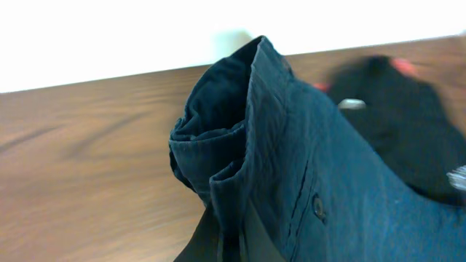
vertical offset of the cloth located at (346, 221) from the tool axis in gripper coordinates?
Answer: 132mm down
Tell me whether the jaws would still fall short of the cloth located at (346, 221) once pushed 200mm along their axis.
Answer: no
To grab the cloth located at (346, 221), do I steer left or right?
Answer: right
